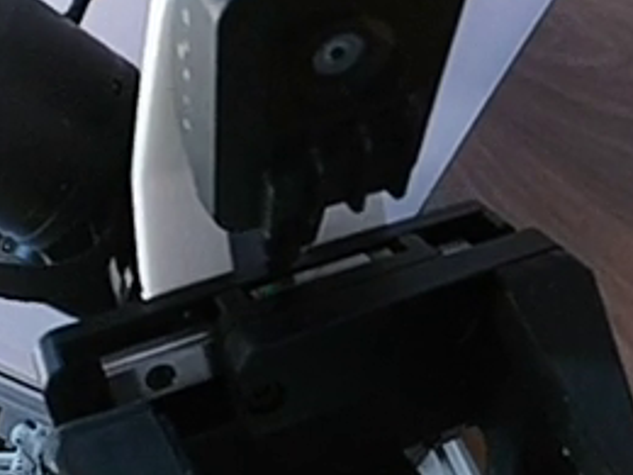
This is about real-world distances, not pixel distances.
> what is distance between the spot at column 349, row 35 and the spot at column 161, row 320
~7.0 cm
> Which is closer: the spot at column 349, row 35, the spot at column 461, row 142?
the spot at column 349, row 35
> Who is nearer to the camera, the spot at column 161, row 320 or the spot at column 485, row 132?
the spot at column 161, row 320
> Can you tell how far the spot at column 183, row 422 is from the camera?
~15.7 cm
